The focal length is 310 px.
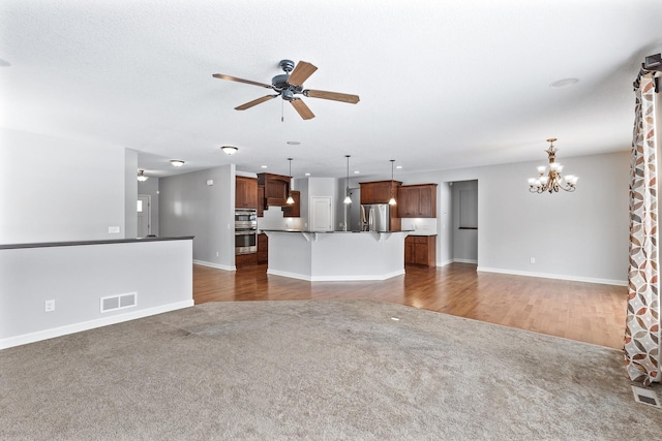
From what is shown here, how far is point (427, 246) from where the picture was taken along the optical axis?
8.59 metres

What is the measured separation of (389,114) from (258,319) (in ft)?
10.3

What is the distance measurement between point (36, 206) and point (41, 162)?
68 centimetres

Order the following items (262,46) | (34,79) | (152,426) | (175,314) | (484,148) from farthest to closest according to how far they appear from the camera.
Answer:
(484,148), (175,314), (34,79), (262,46), (152,426)

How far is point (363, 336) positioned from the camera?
136 inches

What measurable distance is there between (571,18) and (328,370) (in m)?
3.16

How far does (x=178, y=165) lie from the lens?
7.46m

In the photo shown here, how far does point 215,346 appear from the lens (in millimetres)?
3164

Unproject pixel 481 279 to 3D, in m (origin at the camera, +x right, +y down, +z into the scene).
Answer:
(3.25, 1.27, 6.71)

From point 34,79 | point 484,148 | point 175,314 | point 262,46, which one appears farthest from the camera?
point 484,148

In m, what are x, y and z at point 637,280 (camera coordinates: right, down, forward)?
(2.64, 0.52, 2.67)

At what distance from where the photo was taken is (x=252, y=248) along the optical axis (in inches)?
341

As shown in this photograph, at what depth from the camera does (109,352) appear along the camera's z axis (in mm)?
3014

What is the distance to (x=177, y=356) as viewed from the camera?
2.93m

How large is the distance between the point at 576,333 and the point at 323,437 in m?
3.35

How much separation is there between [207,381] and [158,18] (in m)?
2.67

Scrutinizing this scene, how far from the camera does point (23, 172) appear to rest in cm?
468

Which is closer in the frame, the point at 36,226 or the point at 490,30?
the point at 490,30

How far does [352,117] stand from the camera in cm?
407

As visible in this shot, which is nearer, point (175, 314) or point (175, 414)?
point (175, 414)

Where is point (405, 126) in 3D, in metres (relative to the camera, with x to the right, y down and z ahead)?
(1.08, -1.35, 4.47)

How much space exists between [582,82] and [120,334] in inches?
216

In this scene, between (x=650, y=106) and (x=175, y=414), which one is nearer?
(x=175, y=414)
